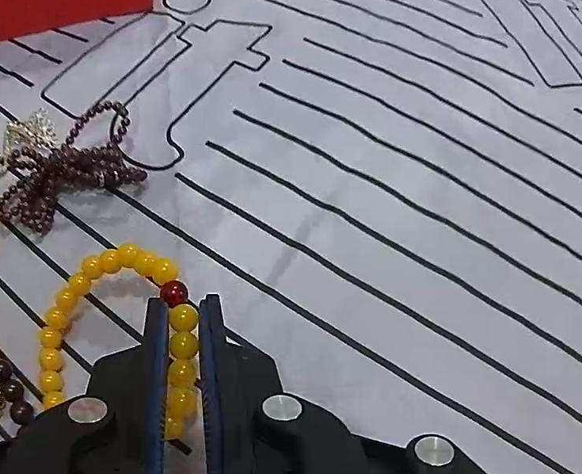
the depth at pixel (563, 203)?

about 17.7cm

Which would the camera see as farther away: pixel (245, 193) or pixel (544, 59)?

pixel (544, 59)

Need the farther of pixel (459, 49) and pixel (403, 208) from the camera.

pixel (459, 49)

